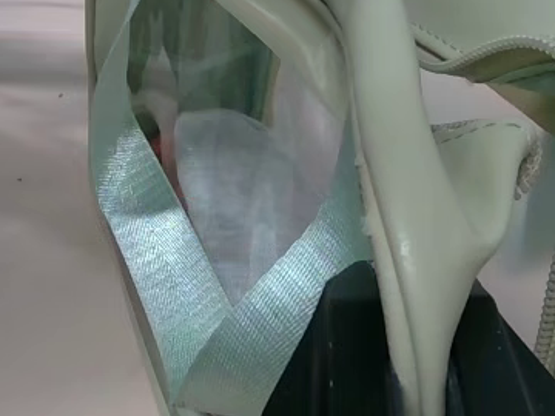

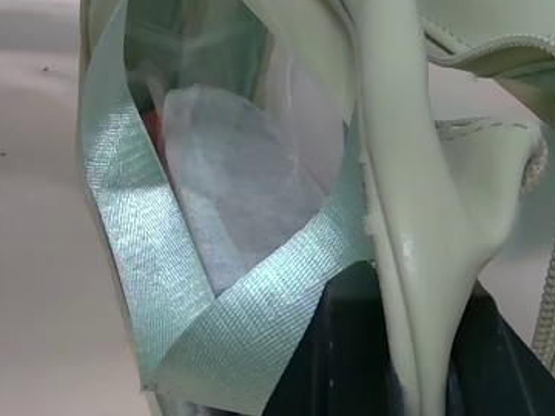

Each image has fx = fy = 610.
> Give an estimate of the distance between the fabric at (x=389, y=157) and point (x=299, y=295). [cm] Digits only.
4.0
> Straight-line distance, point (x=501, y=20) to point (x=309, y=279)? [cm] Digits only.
5.8
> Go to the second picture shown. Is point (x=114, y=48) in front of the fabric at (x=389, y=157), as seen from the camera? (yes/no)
no
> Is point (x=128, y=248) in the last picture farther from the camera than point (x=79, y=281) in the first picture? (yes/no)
no
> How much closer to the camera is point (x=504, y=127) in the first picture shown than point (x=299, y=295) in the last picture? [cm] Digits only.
2.2
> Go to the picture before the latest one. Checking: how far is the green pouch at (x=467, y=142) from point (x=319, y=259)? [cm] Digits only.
3.2
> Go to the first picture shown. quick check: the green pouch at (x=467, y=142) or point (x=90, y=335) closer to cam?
green pouch at (x=467, y=142)
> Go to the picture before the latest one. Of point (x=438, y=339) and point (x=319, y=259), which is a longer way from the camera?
point (x=319, y=259)
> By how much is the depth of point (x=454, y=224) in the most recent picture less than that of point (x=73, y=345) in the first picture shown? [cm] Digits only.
16.0
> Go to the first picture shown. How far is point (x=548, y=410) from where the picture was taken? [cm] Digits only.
5.8
